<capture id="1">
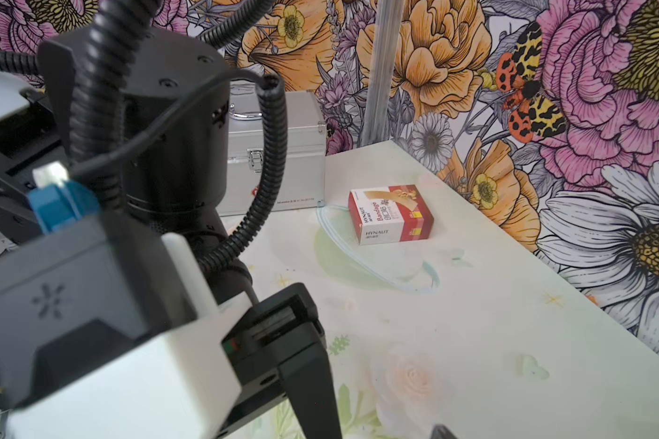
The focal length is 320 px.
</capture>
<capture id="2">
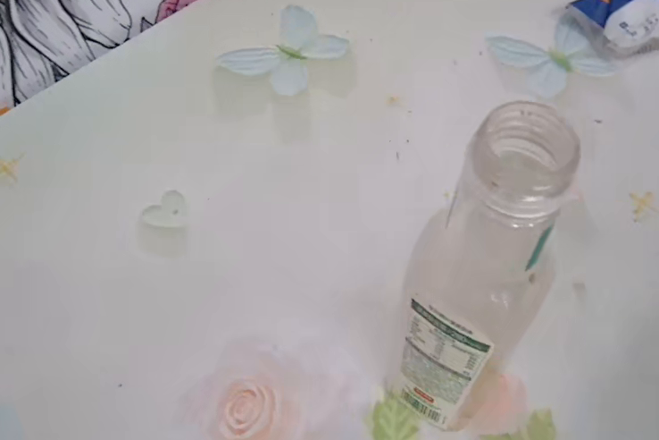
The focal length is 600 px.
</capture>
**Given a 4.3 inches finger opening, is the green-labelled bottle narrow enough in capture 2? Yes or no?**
yes

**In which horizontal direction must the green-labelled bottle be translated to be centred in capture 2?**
left

